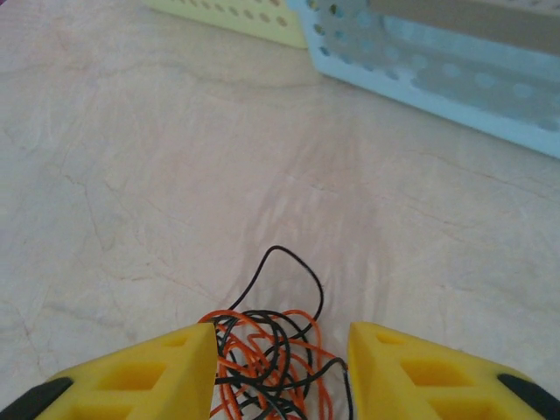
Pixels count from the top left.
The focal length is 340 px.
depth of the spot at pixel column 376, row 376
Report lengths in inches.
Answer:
2.6 in.
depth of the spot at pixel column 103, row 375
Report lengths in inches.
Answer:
2.6 in.
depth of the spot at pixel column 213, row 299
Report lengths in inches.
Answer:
7.2 in.
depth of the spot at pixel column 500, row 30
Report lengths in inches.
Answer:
4.3 in.
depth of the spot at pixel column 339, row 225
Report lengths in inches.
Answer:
7.1 in.
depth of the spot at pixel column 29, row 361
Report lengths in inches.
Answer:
7.9 in.
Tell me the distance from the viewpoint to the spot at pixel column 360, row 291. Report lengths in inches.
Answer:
6.4 in.
